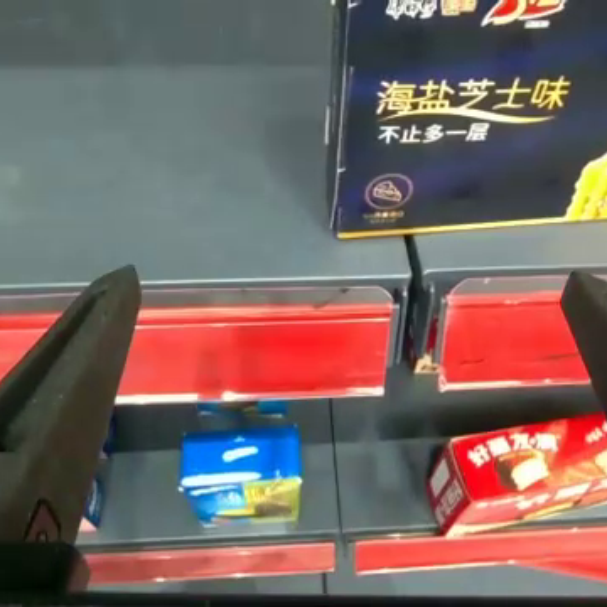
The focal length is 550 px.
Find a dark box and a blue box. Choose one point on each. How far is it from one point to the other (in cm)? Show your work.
Dark box: at (530, 110), depth ≈ 17.1 cm
Blue box: at (241, 464), depth ≈ 42.7 cm
Offset across the image ≈ 22.4 cm
Depth offset = 42.7 − 17.1 = 25.6 cm
Distance = √(offset across the image² + depth offset²) = √(22.4² + 25.6²) = 34.0 cm
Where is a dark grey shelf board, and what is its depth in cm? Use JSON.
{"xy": [51, 142], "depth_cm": 24.1}
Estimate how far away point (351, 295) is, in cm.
19.6
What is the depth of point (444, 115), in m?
0.170
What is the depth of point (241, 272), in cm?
20.1
